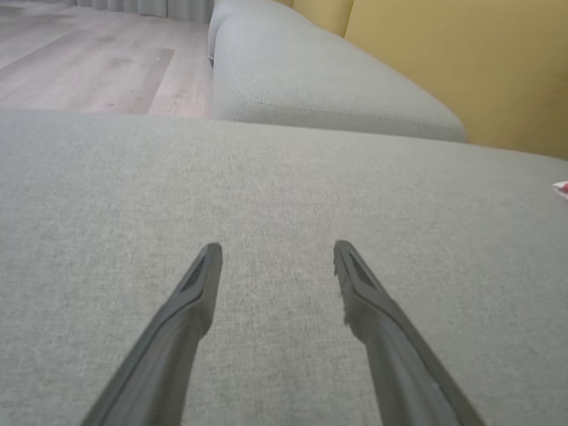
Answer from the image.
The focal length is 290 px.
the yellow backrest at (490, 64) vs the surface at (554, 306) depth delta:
48.7 cm
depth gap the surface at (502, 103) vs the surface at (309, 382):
51.7 cm
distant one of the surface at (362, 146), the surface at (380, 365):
the surface at (362, 146)
